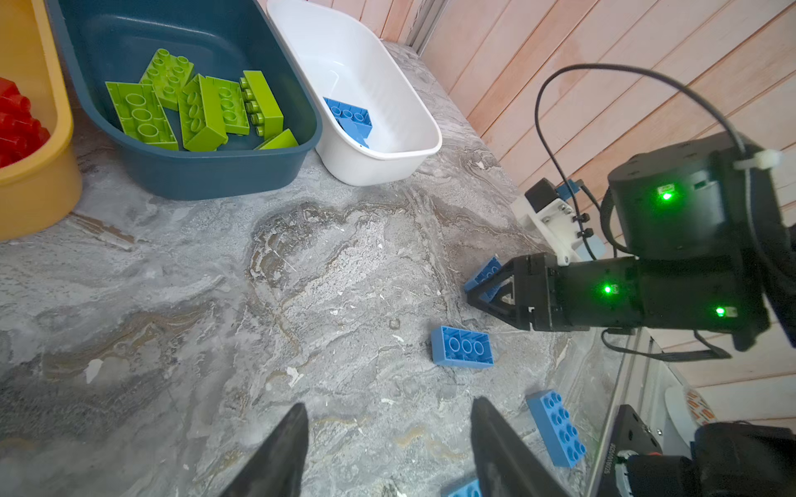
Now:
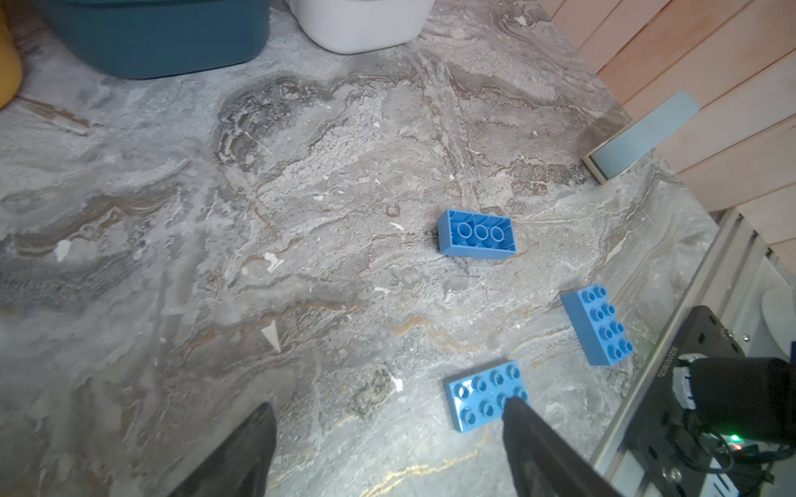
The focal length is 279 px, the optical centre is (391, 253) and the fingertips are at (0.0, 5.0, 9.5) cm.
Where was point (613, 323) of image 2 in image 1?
[569, 427]
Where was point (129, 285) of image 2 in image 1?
[156, 407]
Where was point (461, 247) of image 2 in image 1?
[452, 360]
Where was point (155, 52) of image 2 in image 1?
[211, 186]
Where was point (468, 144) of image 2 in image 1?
[449, 264]
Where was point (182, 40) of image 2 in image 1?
[237, 179]
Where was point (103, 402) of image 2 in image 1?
out of view
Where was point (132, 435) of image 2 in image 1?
out of view
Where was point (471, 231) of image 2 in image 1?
[459, 345]
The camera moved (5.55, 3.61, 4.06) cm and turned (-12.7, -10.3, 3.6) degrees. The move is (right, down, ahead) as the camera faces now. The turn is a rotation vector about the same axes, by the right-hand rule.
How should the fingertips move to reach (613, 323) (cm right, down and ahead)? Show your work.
Match in image 1: (569, 427)
Lens distortion: small, but non-square pixels can throw off triangulation
Depth ≈ 24.9 cm
Right of the camera ≈ 19.9 cm
Down from the camera ≈ 5.9 cm
Offset = (right, down, depth) - fingertips = (19.9, 5.9, 24.9) - (0.0, 5.0, 9.5) = (19.9, 0.9, 15.4) cm
Would closing now pinch that exact spot? no
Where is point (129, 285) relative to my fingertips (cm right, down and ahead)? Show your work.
Match in image 1: (156, 407)
Lens distortion: small
With the camera's turn undone = (156, 407) rotated by (12.7, 10.3, -3.6) degrees = (252, 332)
Shift in x = 252 - 129 = 123 px
Pixels from centre = 252 - 391 = -139 px
Depth = (focal length · move right - pixels from centre · move ahead) / shift = (279 · 5.55 - (-139) · 4.06) / 123 = (1548.45 - (-564.34)) / 123 = 2112.79 / 123 = 17.2 cm
Right of the camera ≈ -16.2 cm
Down from the camera ≈ 1.8 cm
Offset = (right, down, depth) - fingertips = (-16.2, 1.8, 17.2) - (0.0, 5.0, 9.5) = (-16.2, -3.2, 7.7) cm
Would closing now pinch that exact spot? no
